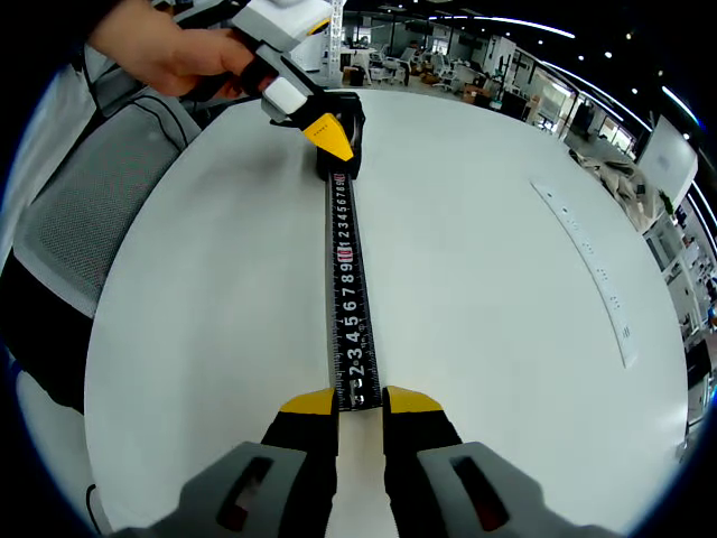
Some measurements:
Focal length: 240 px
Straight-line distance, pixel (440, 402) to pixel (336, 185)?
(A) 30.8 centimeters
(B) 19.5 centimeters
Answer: (B) 19.5 centimeters
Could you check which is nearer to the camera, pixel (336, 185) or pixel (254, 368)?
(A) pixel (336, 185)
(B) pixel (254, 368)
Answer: (B) pixel (254, 368)
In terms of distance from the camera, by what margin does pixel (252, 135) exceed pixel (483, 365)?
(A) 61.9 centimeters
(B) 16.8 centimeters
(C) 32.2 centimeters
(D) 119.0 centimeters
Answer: (B) 16.8 centimeters
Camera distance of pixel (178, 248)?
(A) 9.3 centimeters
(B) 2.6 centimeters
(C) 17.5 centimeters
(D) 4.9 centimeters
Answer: (C) 17.5 centimeters
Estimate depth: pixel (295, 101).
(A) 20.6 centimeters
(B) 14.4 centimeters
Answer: (B) 14.4 centimeters
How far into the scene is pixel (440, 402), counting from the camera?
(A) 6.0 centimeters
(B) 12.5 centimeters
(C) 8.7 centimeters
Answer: (B) 12.5 centimeters
